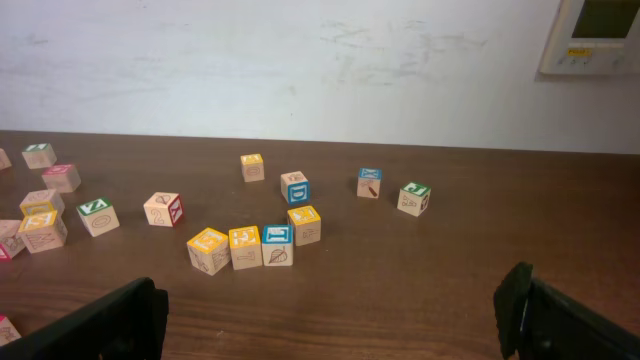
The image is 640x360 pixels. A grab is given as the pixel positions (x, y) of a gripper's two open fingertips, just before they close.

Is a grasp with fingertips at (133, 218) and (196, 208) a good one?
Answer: Yes

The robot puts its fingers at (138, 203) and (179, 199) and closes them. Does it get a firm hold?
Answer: No

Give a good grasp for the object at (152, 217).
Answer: [[143, 217], [187, 212]]

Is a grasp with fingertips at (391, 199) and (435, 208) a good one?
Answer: Yes

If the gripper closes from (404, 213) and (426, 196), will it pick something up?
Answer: Yes

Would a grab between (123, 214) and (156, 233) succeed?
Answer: No

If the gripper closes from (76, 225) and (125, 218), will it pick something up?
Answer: Yes

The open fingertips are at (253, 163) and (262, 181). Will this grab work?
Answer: Yes

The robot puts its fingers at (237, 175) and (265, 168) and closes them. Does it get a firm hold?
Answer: Yes

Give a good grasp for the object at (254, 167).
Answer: [[230, 176], [274, 170]]

